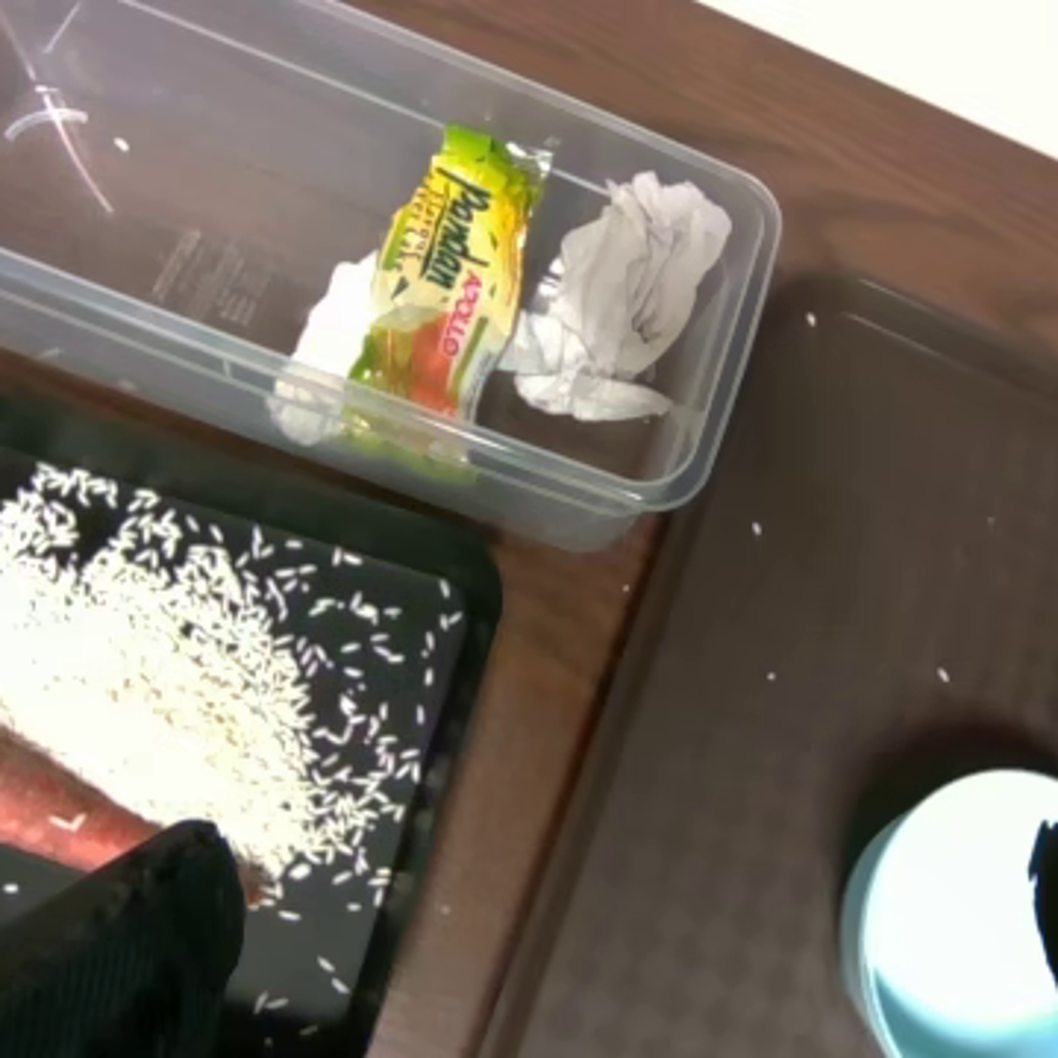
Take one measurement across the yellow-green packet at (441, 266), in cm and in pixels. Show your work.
Actual size ≈ 5.5 cm
Opposite edges: (379, 248), (522, 291)
Size in pixels = √((522 − 379)² + (291 − 248)²) = 149 px
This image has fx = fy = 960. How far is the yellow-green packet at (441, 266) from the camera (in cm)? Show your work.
Distance from the camera = focal length × actual size ÷ size in pixels = 960 × 5.5 ÷ 149 = 35.4 cm
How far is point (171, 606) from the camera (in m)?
0.344
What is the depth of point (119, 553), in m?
0.346
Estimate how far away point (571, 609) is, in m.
0.376
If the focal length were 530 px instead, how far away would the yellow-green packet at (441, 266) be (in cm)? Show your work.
Distance from the camera = focal length × actual size ÷ size in pixels = 530 × 5.5 ÷ 149 = 19.6 cm
